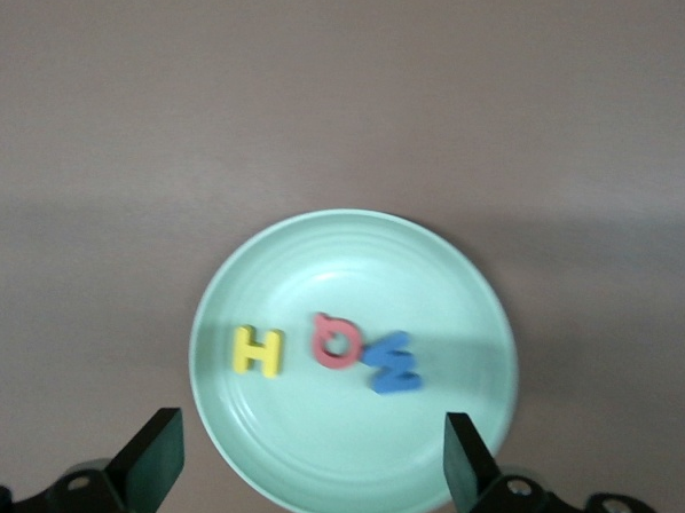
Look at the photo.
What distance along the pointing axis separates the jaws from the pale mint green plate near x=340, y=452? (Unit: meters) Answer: In the gripper's forward direction, the gap from the tips to the pale mint green plate near x=340, y=452 measures 0.128 m.
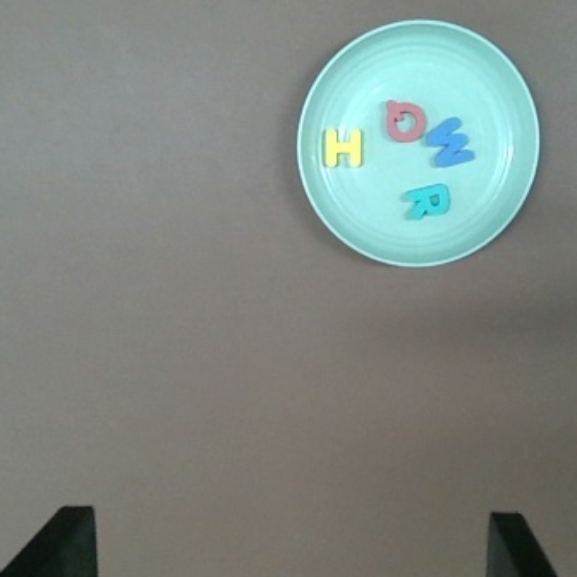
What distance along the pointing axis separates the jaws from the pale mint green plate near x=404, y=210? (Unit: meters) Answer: In the gripper's forward direction, the gap from the tips to the pale mint green plate near x=404, y=210 measures 0.425 m.
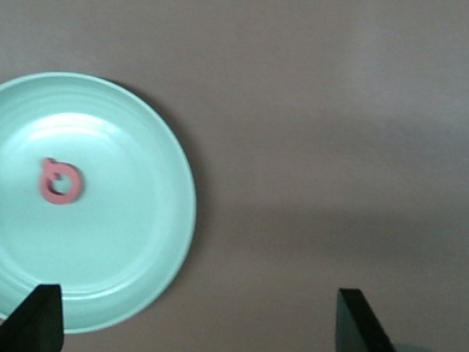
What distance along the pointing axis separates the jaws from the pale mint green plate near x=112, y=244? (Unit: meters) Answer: In the gripper's forward direction, the gap from the tips to the pale mint green plate near x=112, y=244 measures 0.205 m.
